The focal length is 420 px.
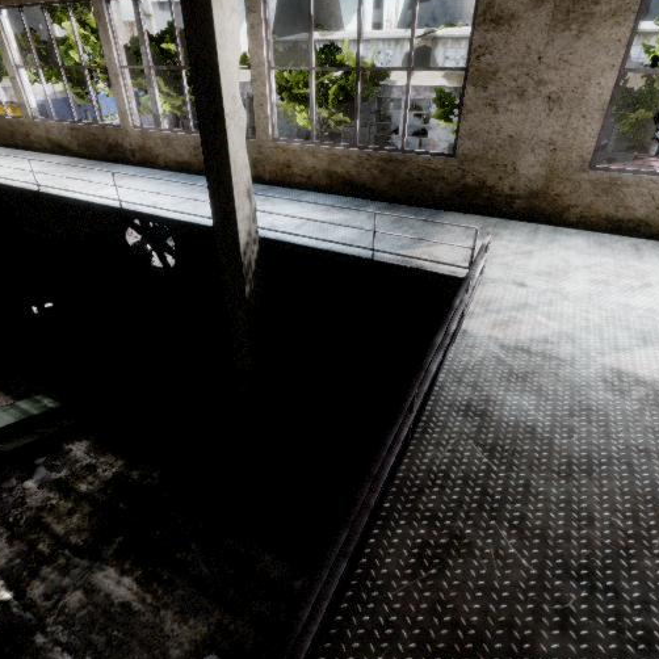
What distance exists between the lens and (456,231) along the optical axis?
22.1 feet

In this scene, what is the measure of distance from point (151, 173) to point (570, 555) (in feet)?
34.8

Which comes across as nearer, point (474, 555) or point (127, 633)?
point (474, 555)

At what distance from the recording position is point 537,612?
2.32m

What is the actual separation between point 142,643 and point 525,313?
6.37 m

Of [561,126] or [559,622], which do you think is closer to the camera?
[559,622]

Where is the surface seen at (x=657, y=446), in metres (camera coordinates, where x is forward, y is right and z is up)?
(3.22, 2.41, -0.85)

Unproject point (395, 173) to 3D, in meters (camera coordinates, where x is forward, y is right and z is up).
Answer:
(7.63, 1.21, 2.89)

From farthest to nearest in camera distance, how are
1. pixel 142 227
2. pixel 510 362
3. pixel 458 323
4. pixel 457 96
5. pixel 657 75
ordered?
pixel 457 96
pixel 657 75
pixel 142 227
pixel 458 323
pixel 510 362

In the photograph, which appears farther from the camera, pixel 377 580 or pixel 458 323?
pixel 458 323

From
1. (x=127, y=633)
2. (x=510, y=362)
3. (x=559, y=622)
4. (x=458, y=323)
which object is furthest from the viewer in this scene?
(x=127, y=633)

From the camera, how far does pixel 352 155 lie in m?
7.82

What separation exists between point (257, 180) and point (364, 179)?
2.54 metres

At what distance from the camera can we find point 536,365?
157 inches

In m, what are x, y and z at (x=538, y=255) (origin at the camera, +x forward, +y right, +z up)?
(6.00, 2.96, 1.07)

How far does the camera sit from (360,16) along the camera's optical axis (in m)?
6.62

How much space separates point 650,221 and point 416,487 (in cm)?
603

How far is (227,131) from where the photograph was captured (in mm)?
5257

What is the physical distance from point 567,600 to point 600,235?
5.93 metres

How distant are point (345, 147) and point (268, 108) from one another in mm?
1798

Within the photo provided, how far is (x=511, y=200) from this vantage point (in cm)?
701

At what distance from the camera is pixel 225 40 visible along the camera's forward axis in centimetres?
479

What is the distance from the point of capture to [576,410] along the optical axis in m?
3.52
